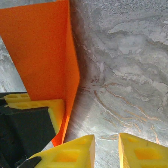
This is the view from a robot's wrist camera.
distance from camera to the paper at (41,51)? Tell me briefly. Estimated at 15.6 centimeters.
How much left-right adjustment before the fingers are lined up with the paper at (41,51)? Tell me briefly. 6.9 centimeters left to line up with the paper at (41,51).
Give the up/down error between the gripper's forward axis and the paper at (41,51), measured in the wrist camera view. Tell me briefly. 3.8 centimeters up relative to the gripper axis.
